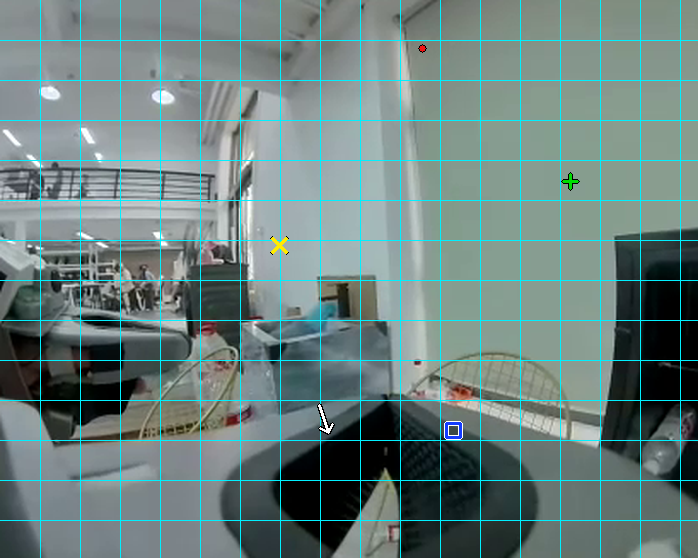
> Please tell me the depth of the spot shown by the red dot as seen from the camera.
107.9 centimeters.
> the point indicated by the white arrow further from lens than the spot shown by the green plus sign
Nope.
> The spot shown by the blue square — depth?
7.6 centimeters.
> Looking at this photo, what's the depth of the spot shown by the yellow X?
224.1 centimeters.
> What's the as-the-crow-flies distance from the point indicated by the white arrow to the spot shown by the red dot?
169.9 centimeters.
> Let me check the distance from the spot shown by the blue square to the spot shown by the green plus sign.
96.8 centimeters.
